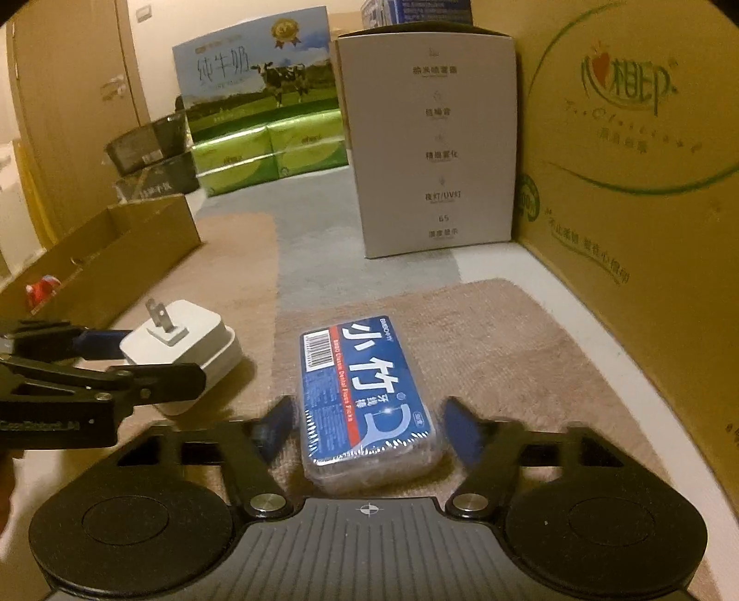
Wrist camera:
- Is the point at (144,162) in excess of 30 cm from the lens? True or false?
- True
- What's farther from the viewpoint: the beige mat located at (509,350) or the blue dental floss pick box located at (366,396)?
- The beige mat
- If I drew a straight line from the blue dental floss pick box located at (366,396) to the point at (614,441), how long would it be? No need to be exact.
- 12 cm
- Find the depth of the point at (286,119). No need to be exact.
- 49 cm
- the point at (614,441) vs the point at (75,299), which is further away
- The point at (75,299)
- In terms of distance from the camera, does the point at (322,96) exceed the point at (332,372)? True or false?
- True
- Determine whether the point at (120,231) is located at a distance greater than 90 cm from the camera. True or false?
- False
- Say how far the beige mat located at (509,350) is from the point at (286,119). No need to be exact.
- 51 cm
